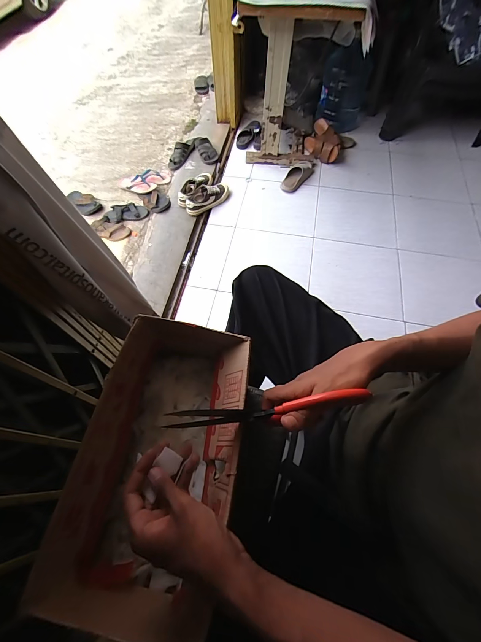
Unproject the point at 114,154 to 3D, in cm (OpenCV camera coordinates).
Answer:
(-78.9, -105.1, 173.0)

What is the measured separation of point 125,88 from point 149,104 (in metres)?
0.328

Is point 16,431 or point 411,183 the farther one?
point 411,183

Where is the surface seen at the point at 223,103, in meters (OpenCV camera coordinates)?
(-0.102, -1.318, 1.667)

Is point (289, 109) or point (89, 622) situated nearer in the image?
point (89, 622)

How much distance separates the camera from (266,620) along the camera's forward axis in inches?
8.79

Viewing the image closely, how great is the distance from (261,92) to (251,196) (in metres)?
0.837

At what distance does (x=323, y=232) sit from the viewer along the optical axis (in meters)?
1.393

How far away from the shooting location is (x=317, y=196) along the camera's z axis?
4.989 ft

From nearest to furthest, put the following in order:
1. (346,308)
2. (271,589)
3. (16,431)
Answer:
(271,589) < (16,431) < (346,308)

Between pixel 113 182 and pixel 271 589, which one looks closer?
pixel 271 589

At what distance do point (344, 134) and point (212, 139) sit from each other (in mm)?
820

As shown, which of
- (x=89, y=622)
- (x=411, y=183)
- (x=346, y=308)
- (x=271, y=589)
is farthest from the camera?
(x=411, y=183)

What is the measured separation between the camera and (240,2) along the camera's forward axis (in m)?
0.921

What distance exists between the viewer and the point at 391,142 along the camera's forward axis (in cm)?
167.6

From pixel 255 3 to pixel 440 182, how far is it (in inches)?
48.65

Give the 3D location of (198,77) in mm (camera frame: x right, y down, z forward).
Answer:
(-311, -1809, 2034)

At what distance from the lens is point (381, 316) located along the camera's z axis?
1192mm

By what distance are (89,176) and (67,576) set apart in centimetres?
193.3

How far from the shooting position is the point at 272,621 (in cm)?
22.4

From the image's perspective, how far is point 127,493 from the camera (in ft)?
0.939

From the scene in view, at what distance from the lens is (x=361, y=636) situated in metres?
0.236

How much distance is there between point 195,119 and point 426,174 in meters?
1.447
